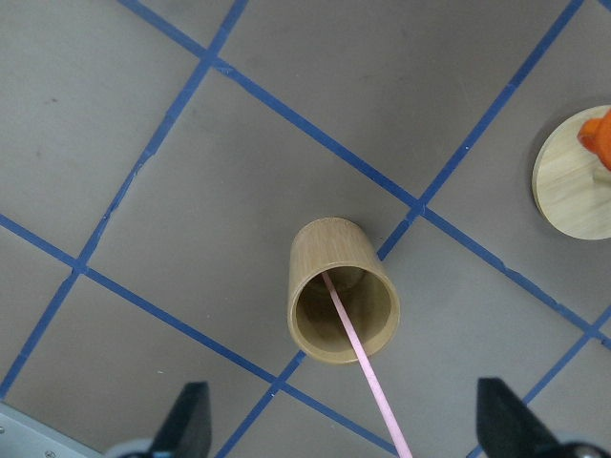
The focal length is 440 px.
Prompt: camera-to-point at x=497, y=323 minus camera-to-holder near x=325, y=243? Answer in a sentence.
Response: The additional distance from the camera to the point at x=497, y=323, beyond the holder near x=325, y=243, is 4.3 in.

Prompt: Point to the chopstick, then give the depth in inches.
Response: x=375, y=387, 11.7 in

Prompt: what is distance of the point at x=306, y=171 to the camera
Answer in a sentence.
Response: Along the camera's viewing axis, the point at x=306, y=171 is 16.2 in out.

